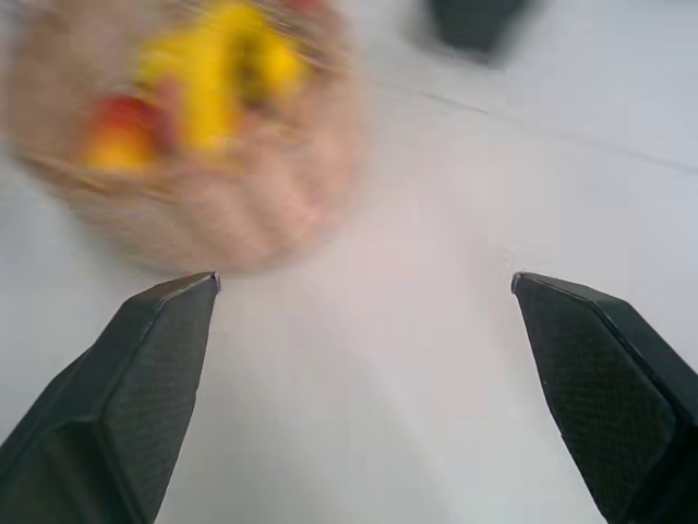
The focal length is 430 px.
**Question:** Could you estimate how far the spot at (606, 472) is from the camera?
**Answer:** Around 69 mm.

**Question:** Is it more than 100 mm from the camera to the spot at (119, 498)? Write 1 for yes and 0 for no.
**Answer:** 0

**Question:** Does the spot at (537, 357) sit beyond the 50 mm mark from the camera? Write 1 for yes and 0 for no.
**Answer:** 1

